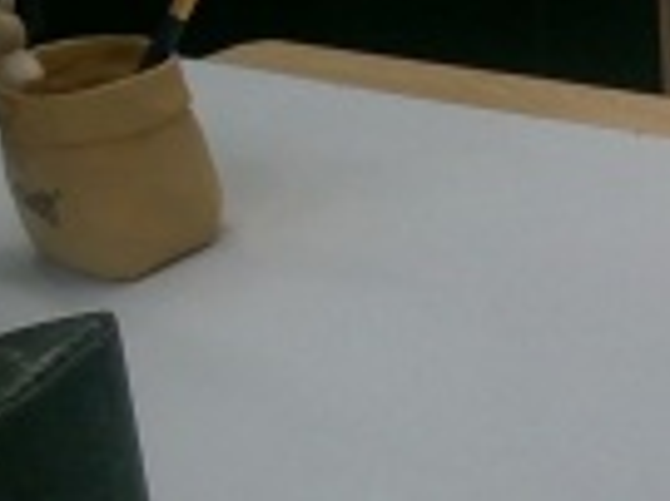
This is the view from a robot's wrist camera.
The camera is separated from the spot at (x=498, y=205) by 18.2 in.
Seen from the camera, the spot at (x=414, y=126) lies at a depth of 22.3 in.
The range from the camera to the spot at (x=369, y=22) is 68.9 in.
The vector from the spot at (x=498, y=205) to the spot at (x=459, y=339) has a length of 4.2 in.
